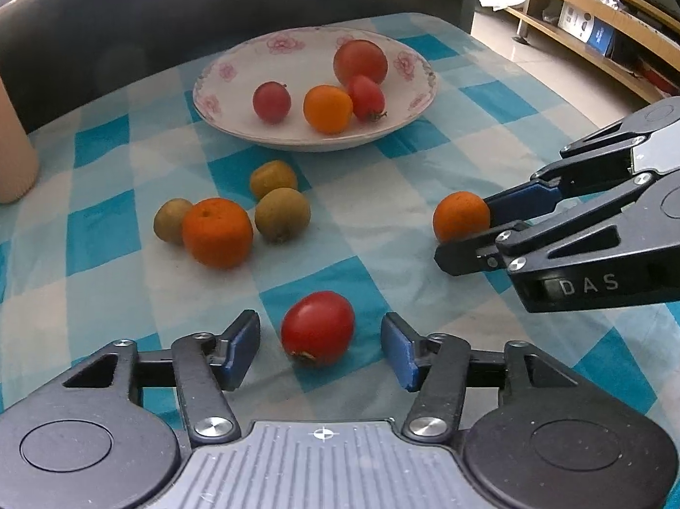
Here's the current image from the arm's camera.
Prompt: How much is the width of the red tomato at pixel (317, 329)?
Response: Around 2.8 cm, I'd say.

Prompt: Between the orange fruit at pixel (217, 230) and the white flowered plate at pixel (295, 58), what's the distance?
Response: About 21.3 cm, straight-line.

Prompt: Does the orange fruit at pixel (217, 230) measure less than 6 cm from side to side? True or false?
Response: True.

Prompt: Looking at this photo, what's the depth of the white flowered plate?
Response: Roughly 30.6 cm.

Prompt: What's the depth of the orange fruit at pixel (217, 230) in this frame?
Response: That's 17.0 cm.

